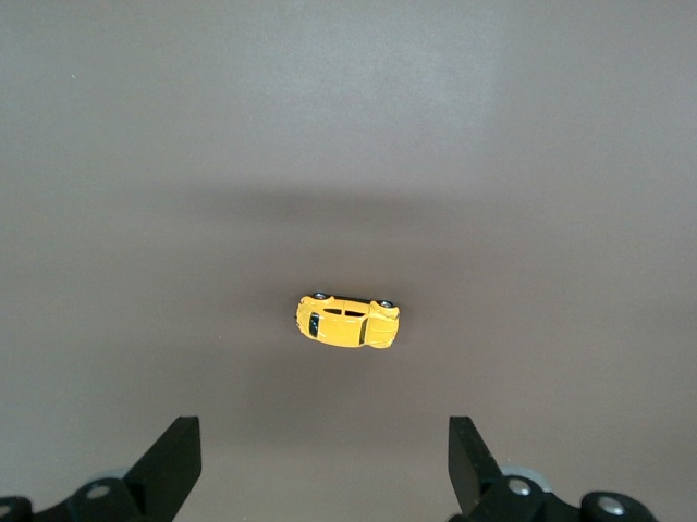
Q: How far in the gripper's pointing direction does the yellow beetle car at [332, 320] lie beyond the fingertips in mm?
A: About 248 millimetres.
